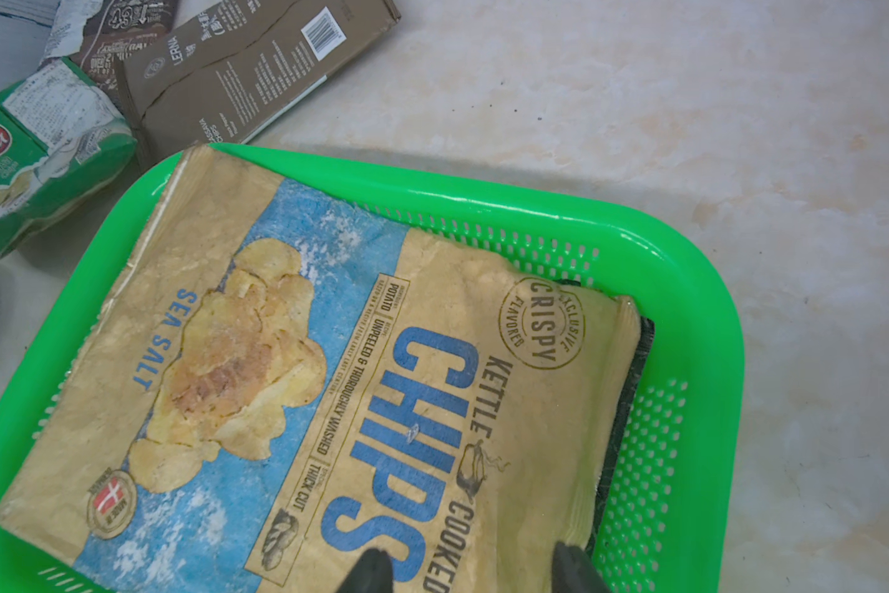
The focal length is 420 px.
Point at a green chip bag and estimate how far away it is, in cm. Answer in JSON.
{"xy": [50, 144], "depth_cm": 41.0}
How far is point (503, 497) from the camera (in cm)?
18.7
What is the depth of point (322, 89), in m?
0.403
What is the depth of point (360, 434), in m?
0.207
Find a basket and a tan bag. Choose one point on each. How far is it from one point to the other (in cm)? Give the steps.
Basket: pixel (595, 243), depth ≈ 21.3 cm
Tan bag: pixel (378, 396), depth ≈ 21.1 cm
Offset in the image plane ≈ 13.1 cm
Depth offset = 21.3 - 21.1 = 0.2 cm
Distance = sqrt(offset in the image plane^2 + depth offset^2) = sqrt(13.1^2 + 0.2^2) = 13.1 cm
